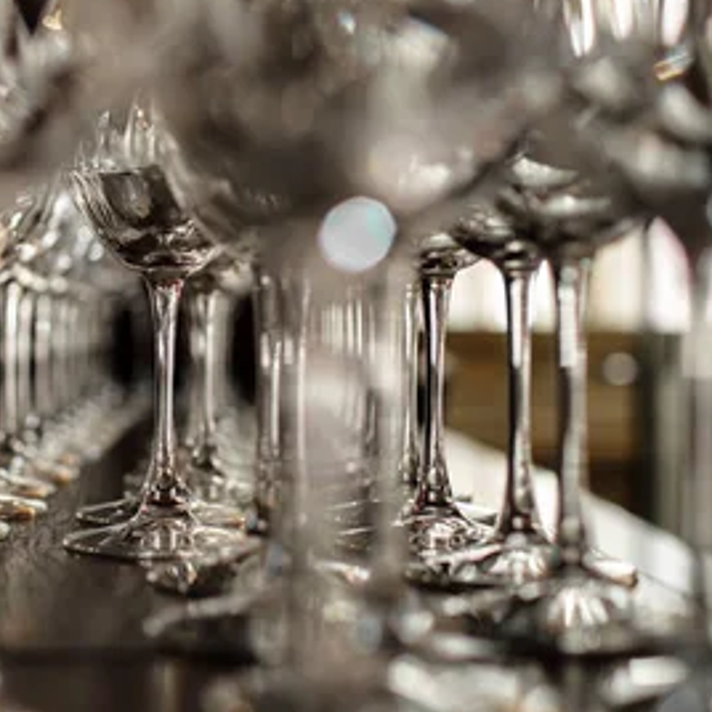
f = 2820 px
Would you say the wine glass @ (163, 267) sits under 47 centimetres away from the camera?
=> nope
How far from the camera would you say pixel (224, 19) is? Round it. Write numbers in words.
=> seventy-one centimetres
If you stretched a string from the wine glass @ (163, 267) straight to pixel (389, 43), how long would it be? Round it. Write numbers in words.
=> forty centimetres
Pixel (118, 134) — depth? Round it. Write numbers in words.
=> one hundred six centimetres
So is pixel (389, 43) further from the camera than 200 centimetres, would you say?
=> nope
